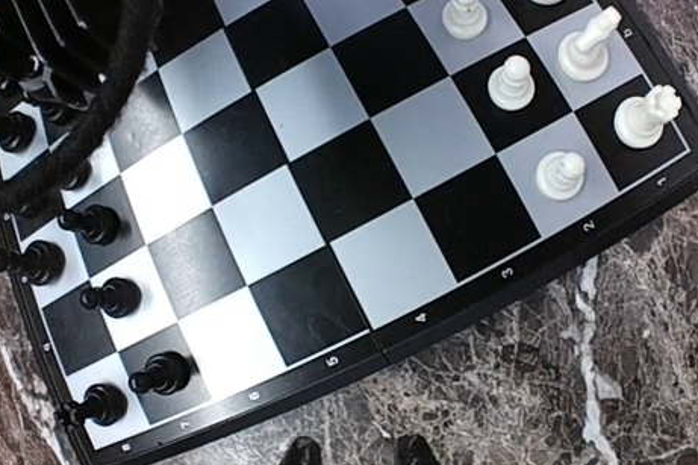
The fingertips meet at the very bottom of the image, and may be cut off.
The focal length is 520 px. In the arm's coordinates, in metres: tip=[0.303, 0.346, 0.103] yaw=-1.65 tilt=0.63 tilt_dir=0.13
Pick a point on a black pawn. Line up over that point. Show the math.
Black pawn: pixel (165, 374)
Spot straight below the gripper: (395, 379)
Offset right in the image ≈ -0.080 m
Offset up in the image ≈ 0.001 m
Image right, in the arm's axes = (cos(yaw), sin(yaw)) = (cos(-1.65), sin(-1.65)) = (-0.079, -0.997)
Image up, in the arm's axes = (-sin(yaw), cos(yaw)) = (0.997, -0.079)
Move = offset right * image right + offset up * image up = -0.080 * (-0.079, -0.997) + 0.001 * (0.997, -0.079) = (0.007, 0.080) m
Goal = tip + move = (0.303, 0.346) + (0.007, 0.080) = (0.310, 0.426) m
Length of the move = sqrt(0.007^2 + 0.080^2) = 0.080 m
Lined up before moving (within 0.02 m)? 0.080 >= 0.02, so no
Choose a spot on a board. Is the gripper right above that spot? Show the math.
Board: pixel (314, 171)
Spot straight below the gripper: (395, 379)
Offset right in the image ≈ -0.026 m
Offset up in the image ≈ 0.073 m
Image right, in the arm's axes = (cos(yaw), sin(yaw)) = (cos(-1.65), sin(-1.65)) = (-0.079, -0.997)
Image up, in the arm's axes = (-sin(yaw), cos(yaw)) = (0.997, -0.079)
Move = offset right * image right + offset up * image up = -0.026 * (-0.079, -0.997) + 0.073 * (0.997, -0.079) = (0.075, 0.020) m
Goal = tip + move = (0.303, 0.346) + (0.075, 0.020) = (0.378, 0.366) m
Length of the move = sqrt(0.075^2 + 0.020^2) = 0.078 m
Lined up (within 0.02 m)? 0.078 >= 0.02, so no
